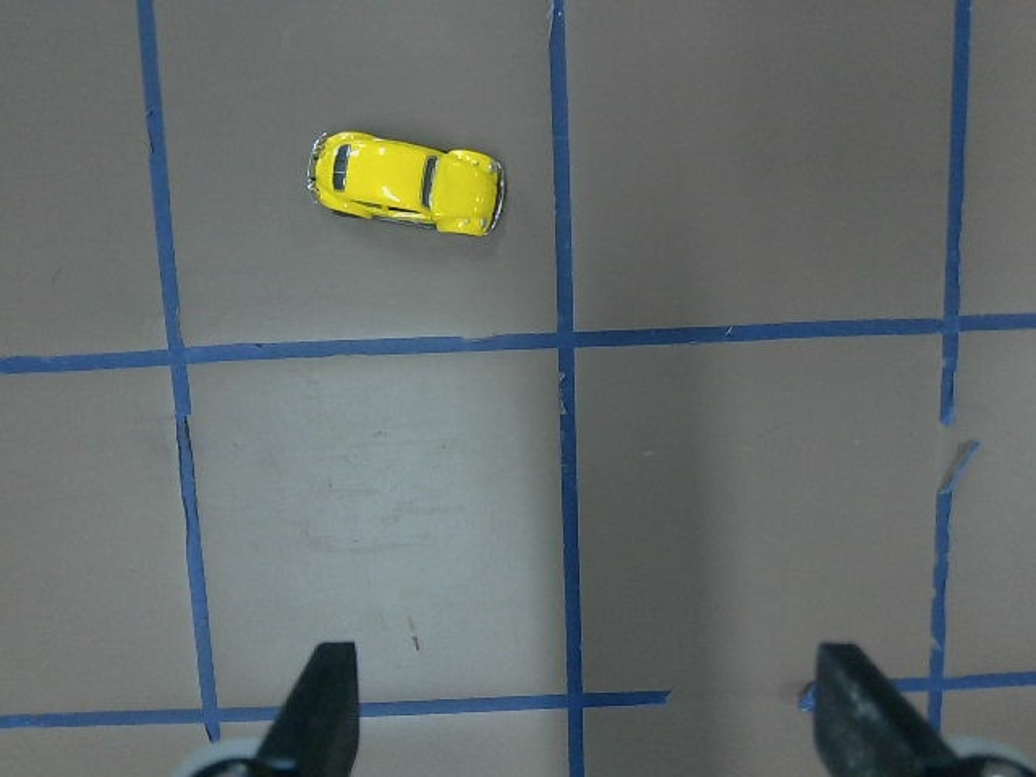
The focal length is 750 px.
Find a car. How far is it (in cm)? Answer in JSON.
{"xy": [365, 177], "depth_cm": 43.5}
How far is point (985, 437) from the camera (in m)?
0.481
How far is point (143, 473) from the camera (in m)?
0.475
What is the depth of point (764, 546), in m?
0.487
